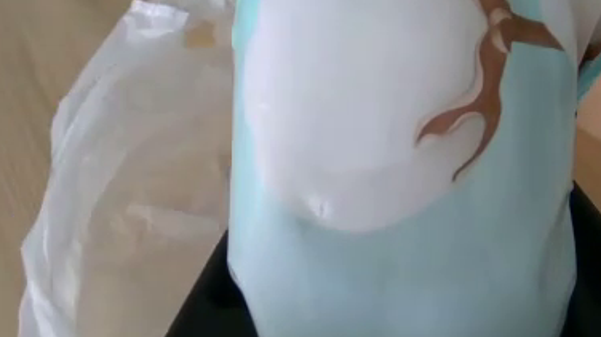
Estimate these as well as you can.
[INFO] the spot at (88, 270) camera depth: 258 mm.
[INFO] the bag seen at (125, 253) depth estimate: 267 mm.
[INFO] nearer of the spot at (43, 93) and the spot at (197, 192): The spot at (197, 192).
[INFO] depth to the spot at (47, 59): 585 mm.
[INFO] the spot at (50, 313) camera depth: 241 mm.
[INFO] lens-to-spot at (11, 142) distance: 497 mm.
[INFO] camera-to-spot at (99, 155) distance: 272 mm.
